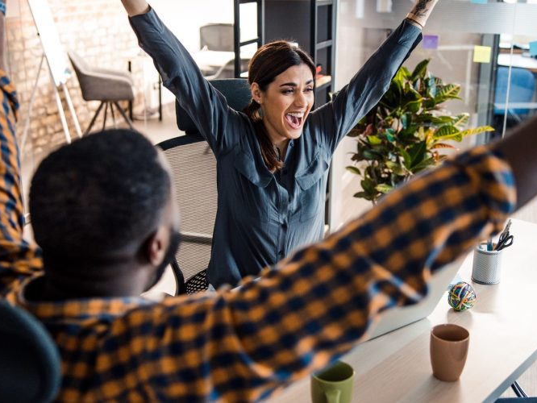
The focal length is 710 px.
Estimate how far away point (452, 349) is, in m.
1.473
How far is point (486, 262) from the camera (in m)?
2.027
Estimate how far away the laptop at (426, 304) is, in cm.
167.6
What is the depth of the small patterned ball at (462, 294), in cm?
182.6
